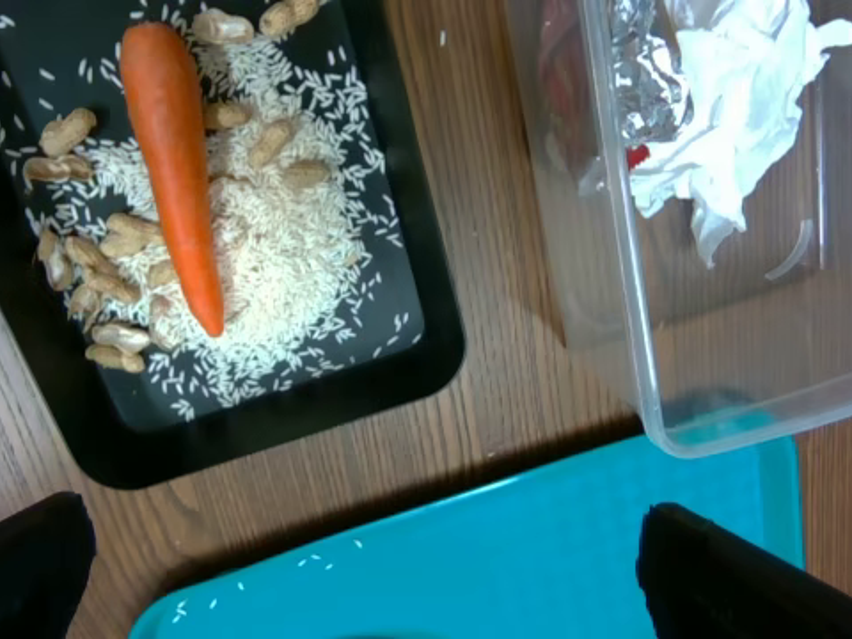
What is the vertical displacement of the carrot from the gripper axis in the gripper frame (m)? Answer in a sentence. In the end effector's frame, the carrot's up/down displacement from the approach line is 0.062m up.
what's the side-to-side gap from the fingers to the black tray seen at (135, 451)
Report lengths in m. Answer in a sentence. Measured sideways from the fingers, the position of the black tray is 0.116m left.
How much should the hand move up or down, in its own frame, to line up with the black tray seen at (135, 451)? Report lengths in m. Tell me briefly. The gripper should go 0.114m down.
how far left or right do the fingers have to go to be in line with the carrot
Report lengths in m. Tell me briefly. Measured left/right from the fingertips, the carrot sits 0.083m left.
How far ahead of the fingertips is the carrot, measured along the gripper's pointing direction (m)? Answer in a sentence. Along the gripper's pointing direction, the carrot lies ahead of the fingertips by 0.178m.
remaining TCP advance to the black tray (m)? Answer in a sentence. The remaining forward travel before the fingers are even with the black tray is 0.160m.
